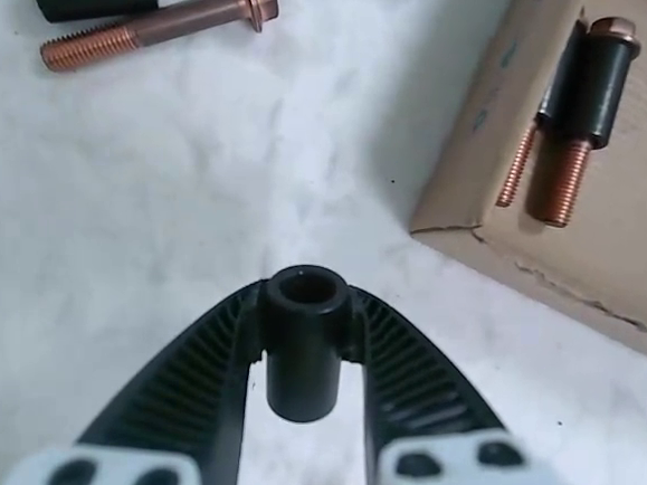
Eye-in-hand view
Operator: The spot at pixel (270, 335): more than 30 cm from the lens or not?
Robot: No.
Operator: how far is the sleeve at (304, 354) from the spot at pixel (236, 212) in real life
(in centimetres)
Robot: 6.1 cm.
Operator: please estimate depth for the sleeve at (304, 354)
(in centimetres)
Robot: 12.0 cm.
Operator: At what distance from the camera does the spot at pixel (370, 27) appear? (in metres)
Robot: 0.171 m.
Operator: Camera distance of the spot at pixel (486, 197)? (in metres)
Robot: 0.123 m.
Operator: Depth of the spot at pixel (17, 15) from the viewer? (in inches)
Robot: 6.3 in.
